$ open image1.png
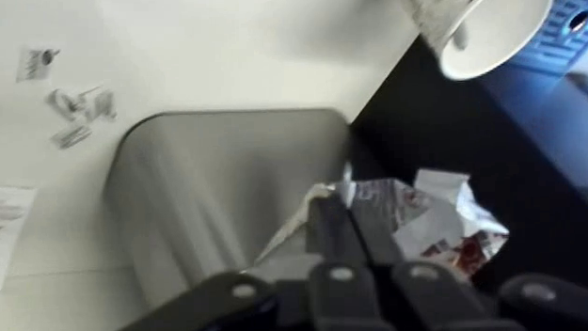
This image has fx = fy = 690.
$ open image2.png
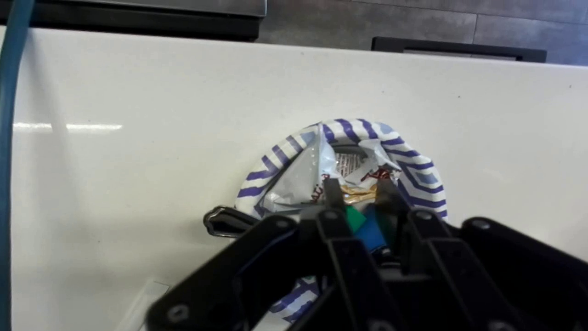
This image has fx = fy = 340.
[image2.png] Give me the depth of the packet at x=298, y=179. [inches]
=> Close to 7.9 inches.
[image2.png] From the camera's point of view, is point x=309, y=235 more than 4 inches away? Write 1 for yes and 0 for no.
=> 1
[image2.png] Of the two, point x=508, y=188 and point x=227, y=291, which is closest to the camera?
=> It's point x=227, y=291.
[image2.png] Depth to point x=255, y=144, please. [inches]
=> Around 9.3 inches.
